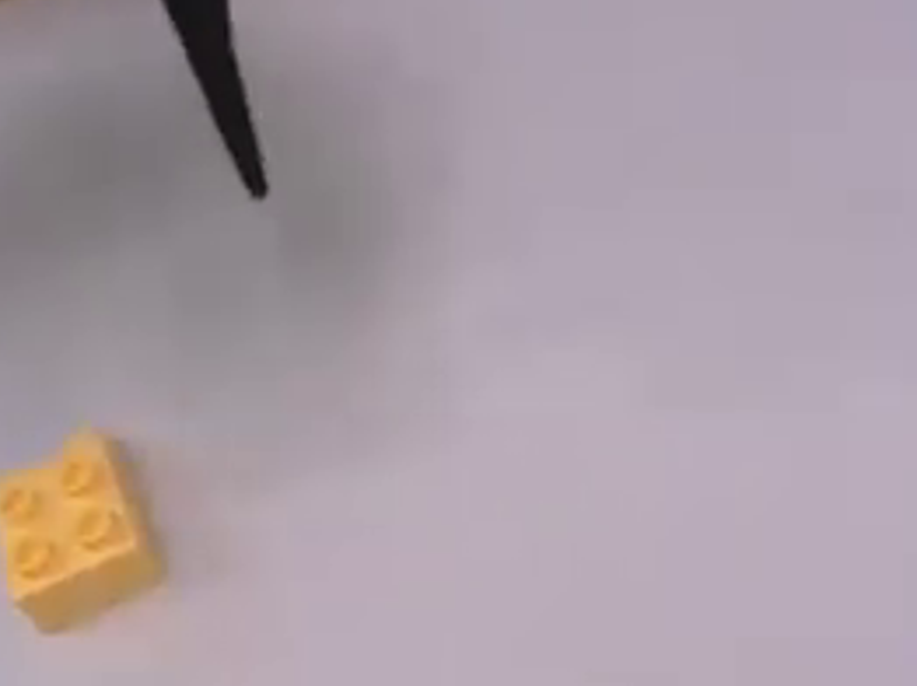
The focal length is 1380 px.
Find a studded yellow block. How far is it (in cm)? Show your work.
Pixel: (75, 540)
Edge pixels: (36, 466), (106, 607)
Size in the image = √((106 - 36)² + (607 - 466)²) = 157 px
Actual size ≈ 3.9 cm
Depth = focal length · actual size / size in the image = 1380 · 3.9 / 157 = 34.3 cm
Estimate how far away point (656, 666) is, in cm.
29.9
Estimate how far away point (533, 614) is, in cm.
31.1
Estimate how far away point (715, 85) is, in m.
0.383
